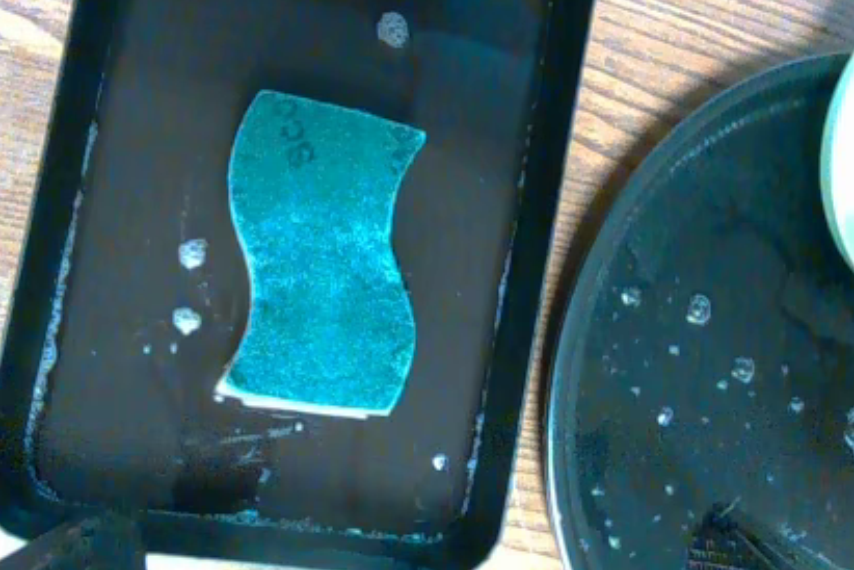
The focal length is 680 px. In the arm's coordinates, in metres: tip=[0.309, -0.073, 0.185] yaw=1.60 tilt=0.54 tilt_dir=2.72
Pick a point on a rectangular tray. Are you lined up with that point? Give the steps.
Rectangular tray: pixel (231, 9)
Spot straight below the gripper: (298, 390)
Offset right in the image ~ -0.030 m
Offset up in the image ~ 0.155 m
Image right, in the arm's axes = (cos(yaw), sin(yaw)) = (cos(1.60), sin(1.60)) = (-0.029, 1.000)
Image up, in the arm's axes = (-sin(yaw), cos(yaw)) = (-1.000, -0.029)
Move = offset right * image right + offset up * image up = -0.030 * (-0.029, 1.000) + 0.155 * (-1.000, -0.029) = (-0.154, -0.034) m
Target = tip + move = (0.309, -0.073) + (-0.154, -0.034) = (0.155, -0.107) m
Length of the move = sqrt((-0.154)**2 + (-0.034)**2) = 0.158 m
Lined up (within 0.02 m)? 0.158 >= 0.02, so no
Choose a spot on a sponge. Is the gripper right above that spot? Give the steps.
Sponge: pixel (323, 154)
Spot straight below the gripper: (298, 390)
Offset right in the image ~ 0.008 m
Offset up in the image ~ 0.097 m
Image right, in the arm's axes = (cos(yaw), sin(yaw)) = (cos(1.60), sin(1.60)) = (-0.029, 1.000)
Image up, in the arm's axes = (-sin(yaw), cos(yaw)) = (-1.000, -0.029)
Move = offset right * image right + offset up * image up = 0.008 * (-0.029, 1.000) + 0.097 * (-1.000, -0.029) = (-0.097, 0.005) m
Target = tip + move = (0.309, -0.073) + (-0.097, 0.005) = (0.212, -0.068) m
Length of the move = sqrt((-0.097)**2 + 0.005**2) = 0.097 m
Lined up (within 0.02 m)? 0.097 >= 0.02, so no
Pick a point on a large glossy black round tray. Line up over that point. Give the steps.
Large glossy black round tray: pixel (678, 439)
Spot straight below the gripper: (298, 390)
Offset right in the image ~ 0.178 m
Offset up in the image ~ -0.027 m
Image right, in the arm's axes = (cos(yaw), sin(yaw)) = (cos(1.60), sin(1.60)) = (-0.029, 1.000)
Image up, in the arm's axes = (-sin(yaw), cos(yaw)) = (-1.000, -0.029)
Move = offset right * image right + offset up * image up = 0.178 * (-0.029, 1.000) + (-0.027) * (-1.000, -0.029) = (0.022, 0.179) m
Target = tip + move = (0.309, -0.073) + (0.022, 0.179) = (0.331, 0.106) m
Length of the move = sqrt(0.022**2 + 0.179**2) = 0.180 m
Lined up already (within 0.02 m)? 0.180 >= 0.02, so no
